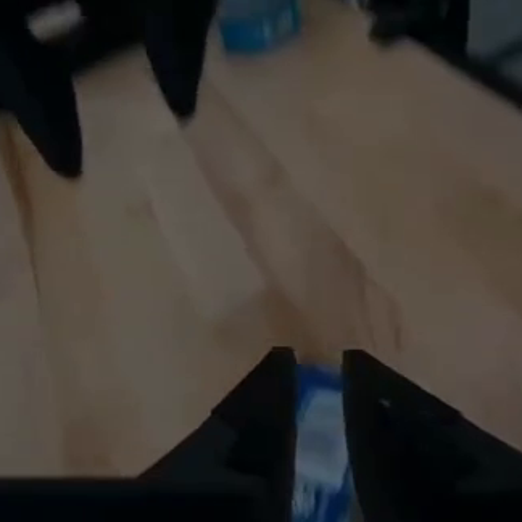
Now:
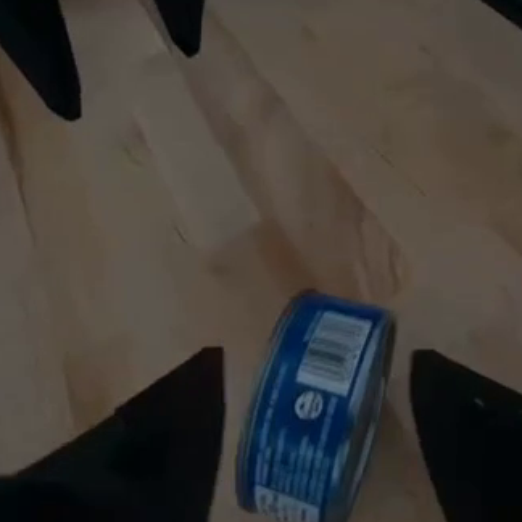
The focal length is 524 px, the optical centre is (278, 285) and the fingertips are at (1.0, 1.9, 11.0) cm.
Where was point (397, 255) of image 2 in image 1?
[398, 316]
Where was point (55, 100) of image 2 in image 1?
[52, 154]
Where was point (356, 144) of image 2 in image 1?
[358, 214]
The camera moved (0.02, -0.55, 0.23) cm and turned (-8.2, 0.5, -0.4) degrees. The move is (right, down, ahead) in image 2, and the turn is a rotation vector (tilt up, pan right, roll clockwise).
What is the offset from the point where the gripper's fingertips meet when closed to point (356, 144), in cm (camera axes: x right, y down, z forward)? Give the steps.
Same point in image 1: (358, 214)
Lens distortion: small
Corrected for the turn = (358, 214) rotated by (8.2, -0.5, 0.4) degrees = (356, 136)
Shift in y = 136 − 144 = -8 px, too small to triangulate
Depth by eye ≈ 30.6 cm
Right of the camera = (x − centre x) × depth ÷ focal length = (356 − 278) × 30.6 ÷ 524 = 4.6 cm
Down from the camera = (y − centre y) × depth ÷ focal length = (144 − 285) × 30.6 ÷ 524 = -8.2 cm
Offset = (right, down, depth) − fingertips = (4.6, -8.2, 30.6) − (1.0, 1.9, 11.0) = (3.6, -10.1, 19.6) cm
Between the fingers? no
